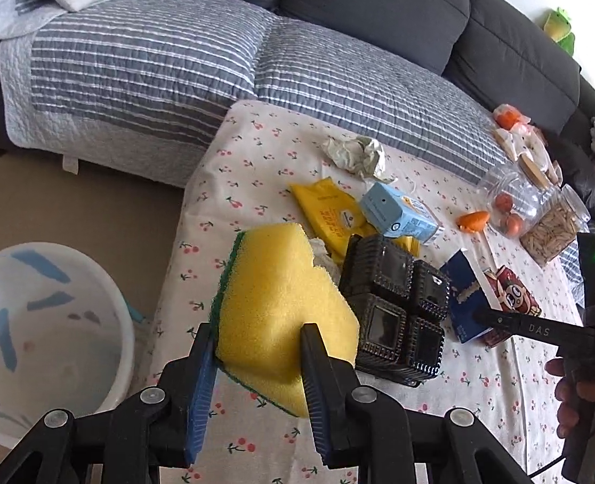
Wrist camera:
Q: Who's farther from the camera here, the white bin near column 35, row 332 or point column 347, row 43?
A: point column 347, row 43
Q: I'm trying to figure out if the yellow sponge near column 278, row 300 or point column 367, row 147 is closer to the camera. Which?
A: yellow sponge near column 278, row 300
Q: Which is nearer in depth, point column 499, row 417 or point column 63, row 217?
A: point column 499, row 417
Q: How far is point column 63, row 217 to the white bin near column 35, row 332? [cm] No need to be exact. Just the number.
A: 38
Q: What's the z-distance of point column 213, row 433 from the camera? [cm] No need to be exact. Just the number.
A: 20
